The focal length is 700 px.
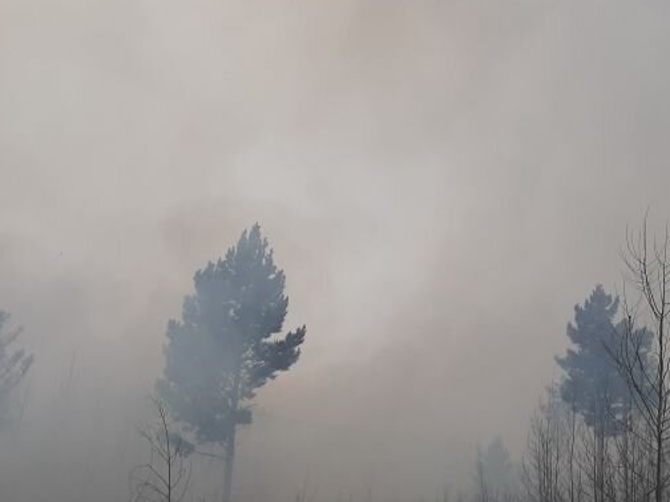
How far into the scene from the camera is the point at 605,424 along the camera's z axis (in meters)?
32.3

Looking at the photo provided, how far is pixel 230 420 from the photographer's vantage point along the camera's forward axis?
29.2 meters

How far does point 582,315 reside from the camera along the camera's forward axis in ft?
117

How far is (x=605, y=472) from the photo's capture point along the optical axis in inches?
1053

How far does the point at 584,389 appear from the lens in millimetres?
34474

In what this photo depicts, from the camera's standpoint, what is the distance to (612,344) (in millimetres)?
31384

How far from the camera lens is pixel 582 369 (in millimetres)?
34923

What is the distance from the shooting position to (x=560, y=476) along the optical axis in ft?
104
